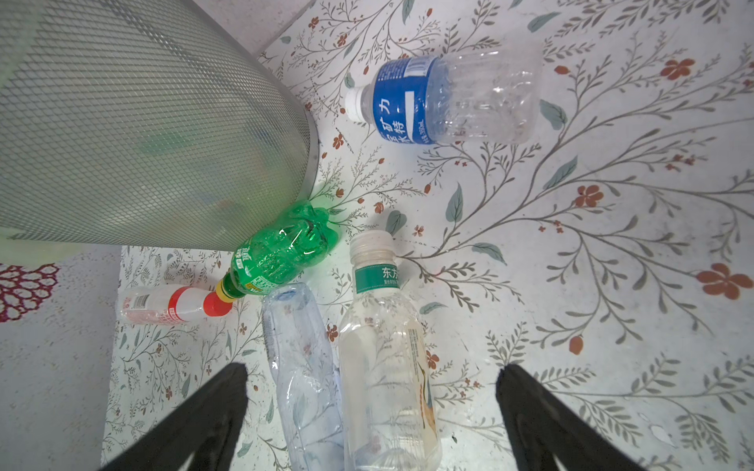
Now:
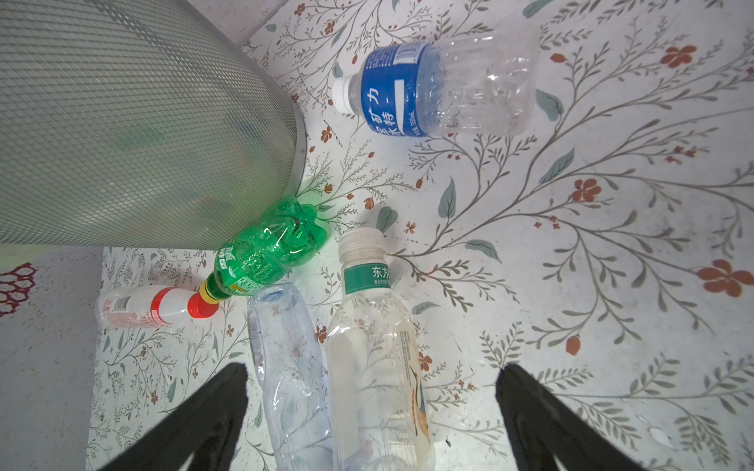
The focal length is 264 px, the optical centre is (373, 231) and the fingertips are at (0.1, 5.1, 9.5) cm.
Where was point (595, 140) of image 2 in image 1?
[597, 148]
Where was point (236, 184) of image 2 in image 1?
[254, 188]
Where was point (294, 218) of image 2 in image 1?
[307, 220]
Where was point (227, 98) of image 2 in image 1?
[247, 108]
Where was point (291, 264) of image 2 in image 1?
[303, 264]
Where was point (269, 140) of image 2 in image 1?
[285, 147]
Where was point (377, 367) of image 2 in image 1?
[386, 365]
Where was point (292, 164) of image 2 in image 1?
[305, 169]
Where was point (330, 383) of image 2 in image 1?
[340, 379]
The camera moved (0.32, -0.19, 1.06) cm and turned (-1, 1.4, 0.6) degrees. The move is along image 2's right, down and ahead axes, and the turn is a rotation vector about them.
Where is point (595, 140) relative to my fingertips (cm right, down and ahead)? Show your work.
Same point in image 1: (597, 148)
Lens distortion: small
Without the rotation = (597, 148) rotated by (1, -1.4, -0.6) degrees = (586, 142)
Disparity in x = 586 − 595 = -9 px, too small to triangulate
Depth ≈ 17.9 cm
Right of the camera ≈ 15.1 cm
Down from the camera ≈ -5.8 cm
Offset = (right, down, depth) − fingertips = (15.1, -5.8, 17.9) − (0.1, 5.1, 9.5) = (15.0, -10.9, 8.4) cm
Between the fingers? no
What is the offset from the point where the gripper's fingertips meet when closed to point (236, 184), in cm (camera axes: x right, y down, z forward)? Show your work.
Same point in image 1: (254, 188)
Lens distortion: small
Without the rotation = (254, 188) rotated by (1, -1.4, -0.6) degrees = (245, 184)
Disparity in x = 245 − 236 = 9 px, too small to triangulate
Depth ≈ 25.6 cm
Right of the camera ≈ -13.3 cm
Down from the camera ≈ -4.2 cm
Offset = (right, down, depth) − fingertips = (-13.3, -4.2, 25.6) − (0.1, 5.1, 9.5) = (-13.4, -9.3, 16.1) cm
Between the fingers? no
